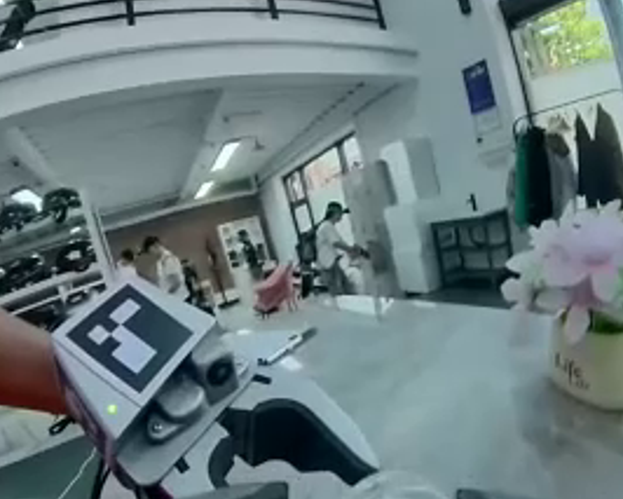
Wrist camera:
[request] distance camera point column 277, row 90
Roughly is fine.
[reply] ~354 centimetres
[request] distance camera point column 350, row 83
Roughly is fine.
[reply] ~317 centimetres
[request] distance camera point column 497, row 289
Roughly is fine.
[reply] ~271 centimetres
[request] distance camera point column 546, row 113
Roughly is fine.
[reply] ~228 centimetres
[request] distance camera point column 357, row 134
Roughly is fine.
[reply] ~427 centimetres
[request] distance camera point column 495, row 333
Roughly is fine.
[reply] ~46 centimetres
